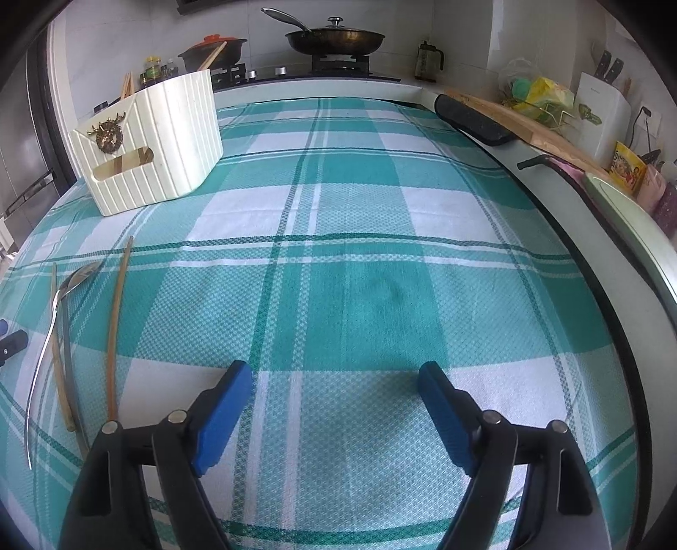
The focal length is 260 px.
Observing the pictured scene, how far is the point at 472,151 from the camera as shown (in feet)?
1.039

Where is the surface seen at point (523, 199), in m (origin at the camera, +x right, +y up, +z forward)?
(0.223, 0.109, 0.231)

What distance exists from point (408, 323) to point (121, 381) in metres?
0.170

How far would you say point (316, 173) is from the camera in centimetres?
23.9

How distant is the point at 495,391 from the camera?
4.23 inches

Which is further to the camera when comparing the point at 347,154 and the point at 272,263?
the point at 347,154

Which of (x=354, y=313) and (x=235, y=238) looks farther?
(x=235, y=238)

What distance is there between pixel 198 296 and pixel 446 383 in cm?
14.2

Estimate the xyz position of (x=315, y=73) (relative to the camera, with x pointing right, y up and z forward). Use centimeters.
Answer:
(-5.1, 63.6, 55.6)

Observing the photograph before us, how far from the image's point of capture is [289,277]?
154 mm

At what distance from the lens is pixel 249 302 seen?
0.470 feet

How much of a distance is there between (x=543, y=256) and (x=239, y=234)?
256mm

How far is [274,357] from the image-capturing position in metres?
0.123

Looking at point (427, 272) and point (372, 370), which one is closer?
point (372, 370)

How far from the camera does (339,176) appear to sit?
234mm

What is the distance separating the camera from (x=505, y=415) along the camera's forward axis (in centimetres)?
9.9

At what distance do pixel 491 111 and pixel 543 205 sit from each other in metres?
0.181
